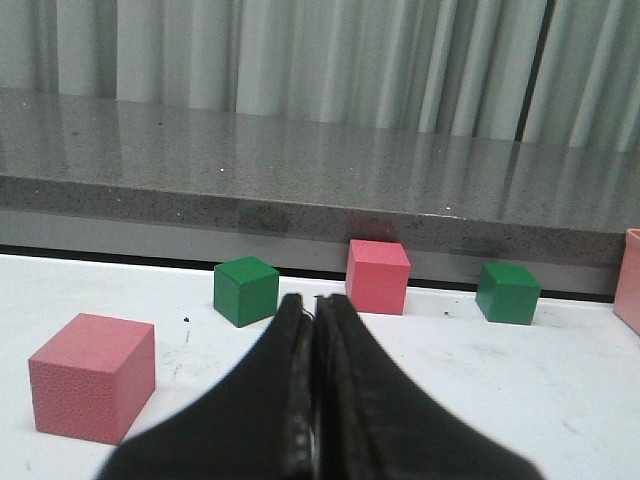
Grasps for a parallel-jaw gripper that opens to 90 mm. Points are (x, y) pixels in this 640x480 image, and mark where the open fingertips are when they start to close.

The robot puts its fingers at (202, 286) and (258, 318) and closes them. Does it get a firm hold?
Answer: Yes

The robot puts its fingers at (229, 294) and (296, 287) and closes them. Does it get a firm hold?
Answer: No

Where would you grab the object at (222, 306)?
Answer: [[206, 288], [285, 303]]

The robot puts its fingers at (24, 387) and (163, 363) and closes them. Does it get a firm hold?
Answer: Yes

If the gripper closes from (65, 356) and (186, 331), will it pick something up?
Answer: No

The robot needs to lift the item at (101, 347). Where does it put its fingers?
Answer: [[23, 392], [161, 360]]

